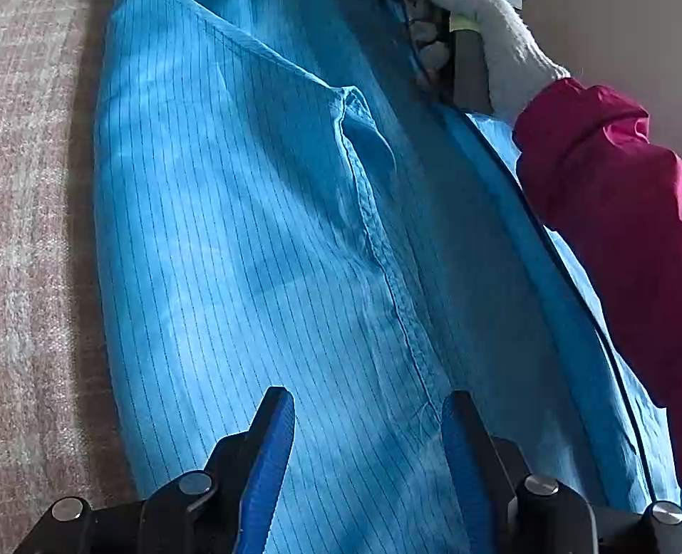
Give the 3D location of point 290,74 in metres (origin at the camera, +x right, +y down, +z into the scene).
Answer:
(-0.030, -0.115, 0.232)

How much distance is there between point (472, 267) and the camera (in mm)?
270

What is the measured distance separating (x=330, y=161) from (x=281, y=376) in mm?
114

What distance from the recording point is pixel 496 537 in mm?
66

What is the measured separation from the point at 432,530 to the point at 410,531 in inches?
0.46

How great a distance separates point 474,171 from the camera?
0.320 m

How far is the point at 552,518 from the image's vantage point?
6.5 cm

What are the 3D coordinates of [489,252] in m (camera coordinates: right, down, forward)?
(0.100, -0.017, 0.288)

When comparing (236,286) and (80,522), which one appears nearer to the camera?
(80,522)

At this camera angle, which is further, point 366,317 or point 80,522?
point 366,317

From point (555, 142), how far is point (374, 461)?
0.212m

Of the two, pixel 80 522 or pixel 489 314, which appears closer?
pixel 80 522

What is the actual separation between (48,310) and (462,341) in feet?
0.672

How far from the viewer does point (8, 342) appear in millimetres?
136

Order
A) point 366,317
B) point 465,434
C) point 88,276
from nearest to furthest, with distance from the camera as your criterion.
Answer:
point 465,434
point 88,276
point 366,317

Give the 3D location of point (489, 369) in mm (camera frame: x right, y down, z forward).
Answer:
(85, 53, 238)

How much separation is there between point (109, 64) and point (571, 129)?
0.887 ft

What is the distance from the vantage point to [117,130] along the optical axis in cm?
18.1

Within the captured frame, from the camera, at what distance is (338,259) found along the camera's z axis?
8.56 inches

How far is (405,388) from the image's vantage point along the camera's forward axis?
0.201 meters

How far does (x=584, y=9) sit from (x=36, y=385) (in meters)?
1.360

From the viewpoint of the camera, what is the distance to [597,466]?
0.247 m

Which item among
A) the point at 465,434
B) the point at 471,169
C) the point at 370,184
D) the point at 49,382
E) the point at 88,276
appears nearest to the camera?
the point at 465,434
